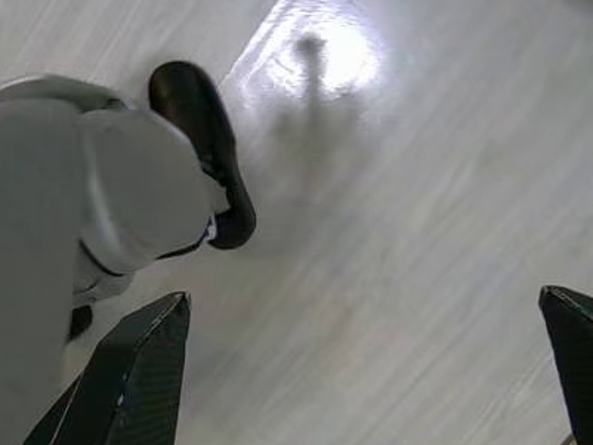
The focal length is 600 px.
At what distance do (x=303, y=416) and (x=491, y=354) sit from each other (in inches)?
8.52

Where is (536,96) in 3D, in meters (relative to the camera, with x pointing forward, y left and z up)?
(0.565, -0.225, 0.118)

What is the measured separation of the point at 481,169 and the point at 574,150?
0.090m

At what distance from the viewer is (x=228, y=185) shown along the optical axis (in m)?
0.583

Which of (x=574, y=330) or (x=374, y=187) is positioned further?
(x=374, y=187)

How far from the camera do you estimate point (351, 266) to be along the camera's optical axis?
0.630 m

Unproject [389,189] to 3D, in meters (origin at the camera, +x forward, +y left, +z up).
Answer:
(0.598, -0.092, 0.032)

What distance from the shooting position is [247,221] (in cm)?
60.6

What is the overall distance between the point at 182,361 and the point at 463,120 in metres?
0.514

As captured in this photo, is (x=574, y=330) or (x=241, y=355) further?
(x=241, y=355)

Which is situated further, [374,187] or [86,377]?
[374,187]

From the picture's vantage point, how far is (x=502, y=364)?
0.649m

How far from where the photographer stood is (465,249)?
0.615m

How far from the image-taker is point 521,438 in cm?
67.1

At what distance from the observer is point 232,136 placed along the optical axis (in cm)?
59.5

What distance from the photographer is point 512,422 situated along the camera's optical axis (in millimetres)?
667

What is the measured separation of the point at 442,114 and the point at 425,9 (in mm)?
97

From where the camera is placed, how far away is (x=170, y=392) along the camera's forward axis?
0.099m

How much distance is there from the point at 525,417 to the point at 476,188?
270mm

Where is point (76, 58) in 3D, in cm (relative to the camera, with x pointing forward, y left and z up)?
(59.2, 21.4, 15.9)

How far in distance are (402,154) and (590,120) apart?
180 millimetres
